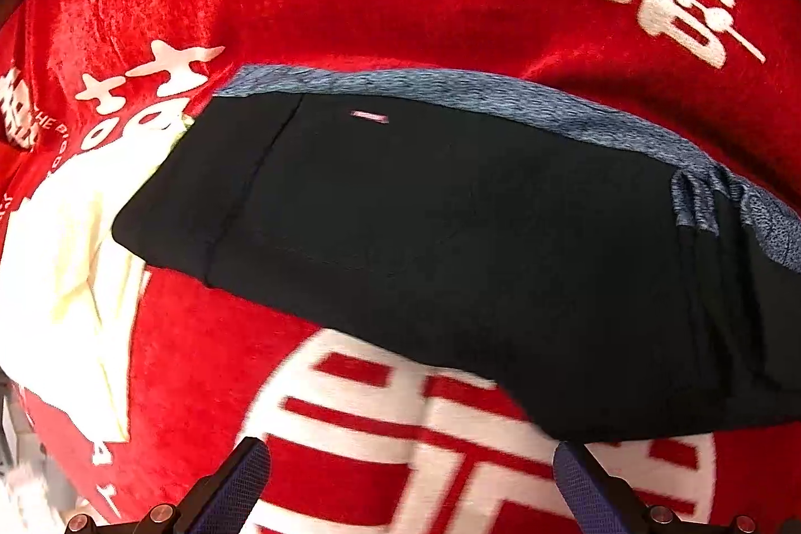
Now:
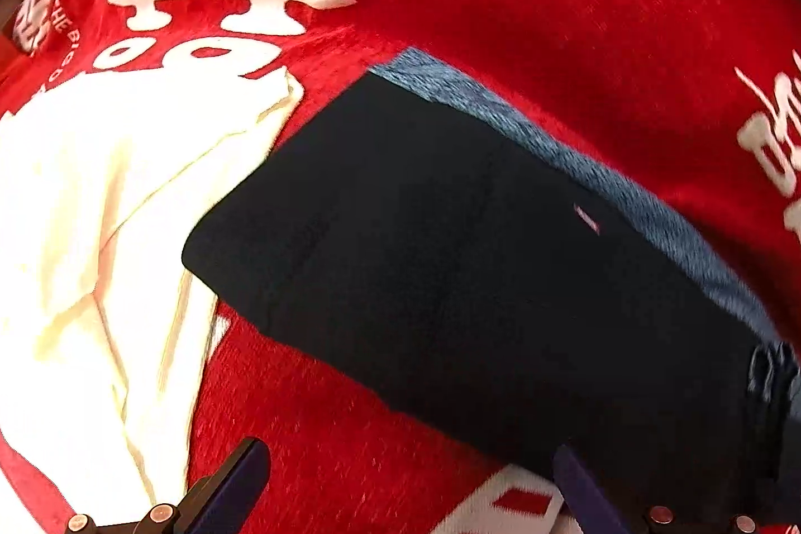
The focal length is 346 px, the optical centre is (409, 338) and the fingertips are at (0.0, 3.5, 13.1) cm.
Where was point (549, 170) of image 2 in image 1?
[321, 97]
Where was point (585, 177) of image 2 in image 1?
[354, 87]
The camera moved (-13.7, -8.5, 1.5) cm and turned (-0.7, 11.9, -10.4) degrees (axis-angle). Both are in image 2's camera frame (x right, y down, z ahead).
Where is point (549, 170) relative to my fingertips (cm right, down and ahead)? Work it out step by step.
Match in image 1: (321, 97)
Lens distortion: too large to triangulate
Depth by eye: about 16.2 cm
Right of the camera: about 7.6 cm
Down from the camera: about -9.2 cm
From the fingertips = (right, down, depth) - fingertips = (7.6, -9.2, 16.2) - (0.0, 3.5, 13.1) = (7.6, -12.7, 3.1) cm
Would the fingertips close on that exact spot? no
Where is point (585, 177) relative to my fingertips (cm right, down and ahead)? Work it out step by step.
Match in image 1: (354, 87)
Lens distortion: too large to triangulate
Depth by eye: about 16.3 cm
Right of the camera: about 10.0 cm
Down from the camera: about -9.2 cm
From the fingertips = (right, down, depth) - fingertips = (10.0, -9.2, 16.3) - (0.0, 3.5, 13.1) = (10.0, -12.7, 3.2) cm
Would the fingertips close on that exact spot? no
